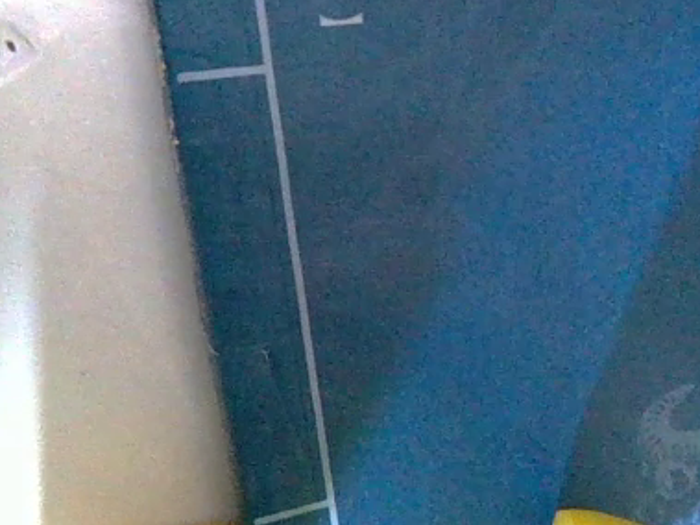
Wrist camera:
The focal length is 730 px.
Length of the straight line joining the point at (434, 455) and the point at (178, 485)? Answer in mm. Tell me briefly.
About 30 mm, straight-line.
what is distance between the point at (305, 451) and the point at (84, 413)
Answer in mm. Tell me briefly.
Around 24 mm, point to point.
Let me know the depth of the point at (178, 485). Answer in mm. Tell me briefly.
The point at (178, 485) sits about 84 mm away.
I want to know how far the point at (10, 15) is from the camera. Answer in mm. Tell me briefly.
The camera is 71 mm from the point at (10, 15).
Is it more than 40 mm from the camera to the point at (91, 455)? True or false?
true
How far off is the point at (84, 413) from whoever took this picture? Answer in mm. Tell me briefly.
The point at (84, 413) sits about 79 mm away.
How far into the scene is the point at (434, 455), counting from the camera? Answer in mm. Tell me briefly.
The point at (434, 455) sits about 84 mm away.
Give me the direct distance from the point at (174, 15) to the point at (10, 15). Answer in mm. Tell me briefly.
16 mm or so.
